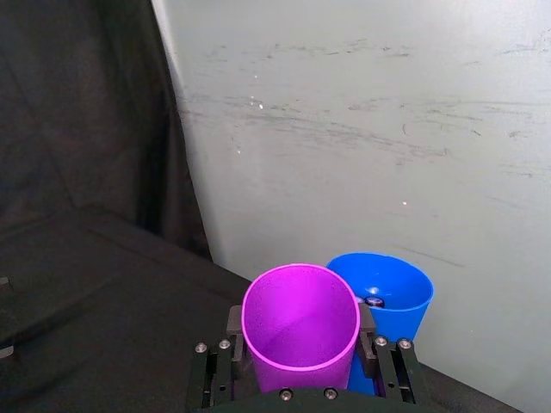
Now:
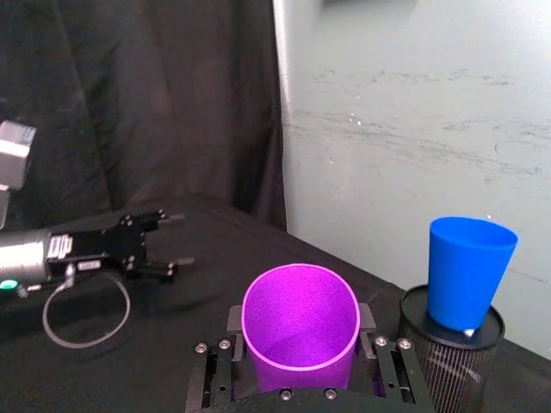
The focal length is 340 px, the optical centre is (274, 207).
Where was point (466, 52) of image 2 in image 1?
[361, 19]
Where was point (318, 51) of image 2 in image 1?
[205, 23]
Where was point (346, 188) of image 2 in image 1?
[259, 180]
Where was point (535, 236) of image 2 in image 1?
[449, 220]
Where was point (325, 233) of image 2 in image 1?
[245, 228]
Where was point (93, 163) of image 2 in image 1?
out of view
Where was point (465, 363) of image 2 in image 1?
out of view
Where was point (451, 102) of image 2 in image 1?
[353, 79]
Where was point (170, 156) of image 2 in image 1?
[40, 167]
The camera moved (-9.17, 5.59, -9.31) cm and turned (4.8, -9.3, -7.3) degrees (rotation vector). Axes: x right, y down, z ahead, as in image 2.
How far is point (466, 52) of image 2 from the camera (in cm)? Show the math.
Same point in image 1: (361, 19)
Lens distortion: small
Without the rotation = (361, 19) rotated by (-4.8, 9.3, 7.3) degrees = (440, 61)
Disparity in x = 440 - 466 = -26 px
Pixels from centre = 440 - 274 = 166 px
Depth = (focal length * move right - pixels from centre * move ahead) / disparity = (340 * (-9.17) - 166 * (-9.31)) / (-26) = (-3117.8 - (-1545.46)) / (-26) = -1572.34 / (-26) = 60.5 cm
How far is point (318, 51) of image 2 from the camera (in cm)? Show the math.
Same point in image 1: (205, 23)
Lens distortion: small
Without the rotation = (205, 23) rotated by (-4.8, 9.3, 7.3) degrees = (283, 57)
Disparity in x = 283 - 318 = -35 px
Pixels from centre = 283 - 274 = 9 px
Depth = (focal length * move right - pixels from centre * move ahead) / disparity = (340 * (-9.17) - 9 * (-9.31)) / (-35) = (-3117.8 - (-83.79)) / (-35) = -3034.01 / (-35) = 86.7 cm
